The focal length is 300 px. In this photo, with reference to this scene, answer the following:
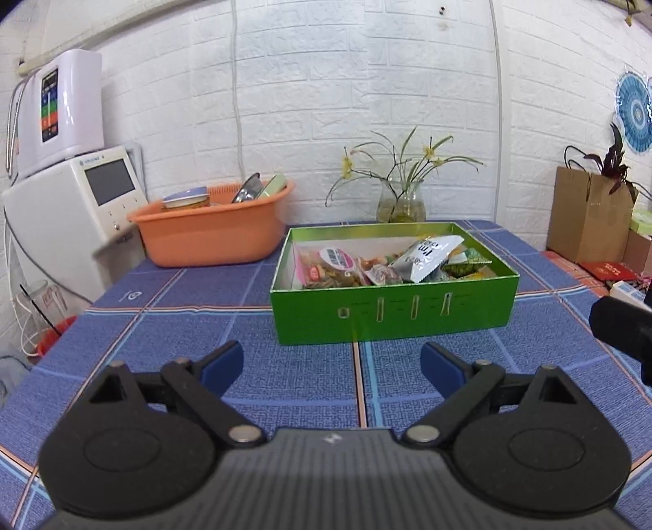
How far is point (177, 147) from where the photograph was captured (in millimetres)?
667

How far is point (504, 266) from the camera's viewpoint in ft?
1.100

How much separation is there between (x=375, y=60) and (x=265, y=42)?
0.885 feet

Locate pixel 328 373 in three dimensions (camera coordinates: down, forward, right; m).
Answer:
(0.101, 0.289, -0.008)

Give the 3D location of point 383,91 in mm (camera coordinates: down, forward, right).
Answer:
(-426, 625, 112)

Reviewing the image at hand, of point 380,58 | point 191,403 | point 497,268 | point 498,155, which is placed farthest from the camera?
point 498,155

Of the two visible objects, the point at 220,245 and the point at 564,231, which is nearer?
the point at 220,245

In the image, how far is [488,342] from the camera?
31.2cm

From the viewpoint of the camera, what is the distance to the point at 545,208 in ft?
2.425

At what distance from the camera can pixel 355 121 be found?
2.156 ft

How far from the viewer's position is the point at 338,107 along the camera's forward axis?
2.108 feet

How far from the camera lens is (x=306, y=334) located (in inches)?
12.69

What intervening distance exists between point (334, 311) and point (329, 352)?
46mm

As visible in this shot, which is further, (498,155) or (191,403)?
(498,155)

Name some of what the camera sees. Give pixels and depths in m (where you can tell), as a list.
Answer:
- table [171,326]: 0.364 m
- glass vase [401,206]
- green box [391,318]: 0.317 m
- orange basin [208,237]: 0.496 m

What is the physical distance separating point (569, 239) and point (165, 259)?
1.003 metres

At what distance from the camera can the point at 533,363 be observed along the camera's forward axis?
27.0 centimetres

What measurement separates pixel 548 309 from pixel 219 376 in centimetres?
42.8
